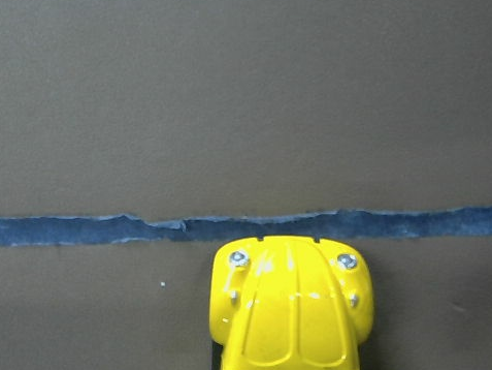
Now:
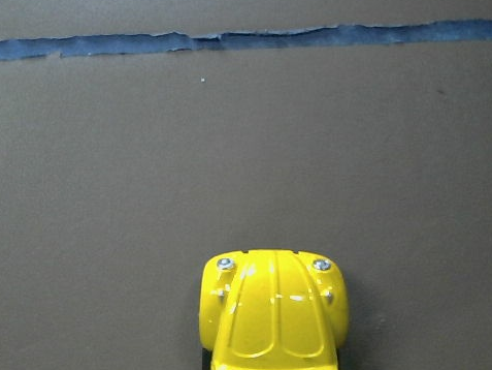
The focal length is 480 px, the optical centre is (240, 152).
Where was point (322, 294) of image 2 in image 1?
moved
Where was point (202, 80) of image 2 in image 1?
[162, 283]
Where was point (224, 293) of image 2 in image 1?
moved
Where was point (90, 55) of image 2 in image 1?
[14, 246]
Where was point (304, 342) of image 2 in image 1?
moved
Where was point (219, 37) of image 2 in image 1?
[183, 226]
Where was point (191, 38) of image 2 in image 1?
[146, 225]
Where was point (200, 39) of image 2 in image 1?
[159, 228]
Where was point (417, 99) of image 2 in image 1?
[428, 313]
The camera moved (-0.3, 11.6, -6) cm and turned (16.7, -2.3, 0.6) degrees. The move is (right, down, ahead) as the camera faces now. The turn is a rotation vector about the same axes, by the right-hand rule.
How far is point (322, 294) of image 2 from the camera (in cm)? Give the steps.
Same point in image 1: it moved, so can't triangulate
Depth: about 14.3 cm
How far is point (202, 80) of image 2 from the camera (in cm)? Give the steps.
Same point in image 1: (162, 283)
Lens distortion: small
With the camera's turn undone = (162, 283) rotated by (-16.7, 2.3, -0.6) degrees = (175, 451)
Disparity in y = 451 - 80 = 371 px
Pixels from centre = 451 - 152 = 299 px
Depth = (focal length * move down - pixels from centre * move ahead) / disparity = (480 * 11.6 - 299 * (-6)) / 371 = (5568 - (-1794)) / 371 = 7362 / 371 = 19.8 cm
